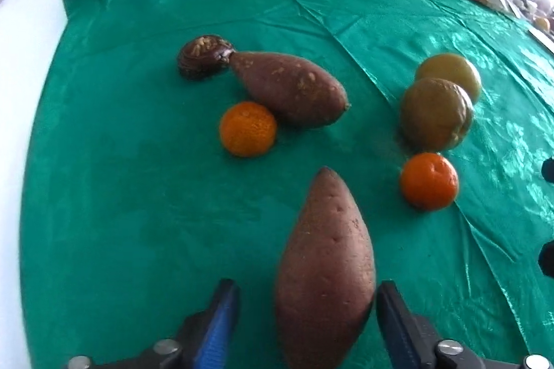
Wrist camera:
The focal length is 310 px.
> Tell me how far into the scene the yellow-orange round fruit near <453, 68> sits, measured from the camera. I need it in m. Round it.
0.19 m
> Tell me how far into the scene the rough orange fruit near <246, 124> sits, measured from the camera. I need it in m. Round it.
0.16 m
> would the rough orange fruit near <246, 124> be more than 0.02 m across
Yep
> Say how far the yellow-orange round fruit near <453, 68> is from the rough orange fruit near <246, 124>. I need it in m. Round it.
0.15 m
